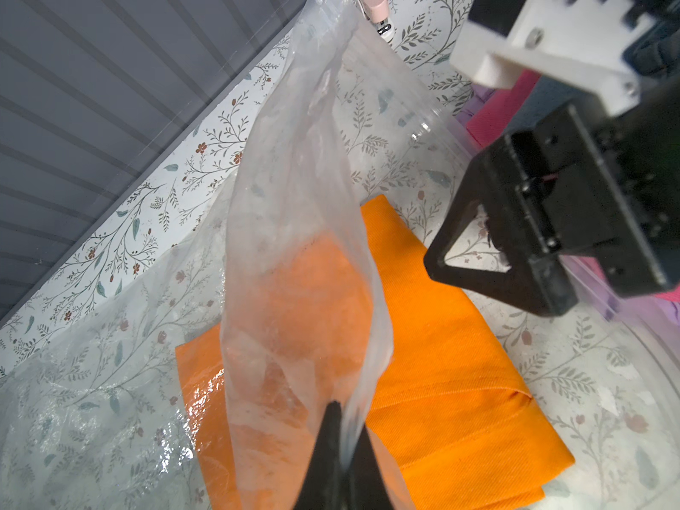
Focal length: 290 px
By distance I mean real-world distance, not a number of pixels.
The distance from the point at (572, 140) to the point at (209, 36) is 48.1 cm.
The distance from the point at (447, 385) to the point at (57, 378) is 52.9 cm.
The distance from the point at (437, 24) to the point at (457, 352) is 34.2 cm.
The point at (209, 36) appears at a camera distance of 40.5 cm.
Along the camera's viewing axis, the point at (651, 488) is 19.0 cm out.
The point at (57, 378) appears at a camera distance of 41.0 cm.
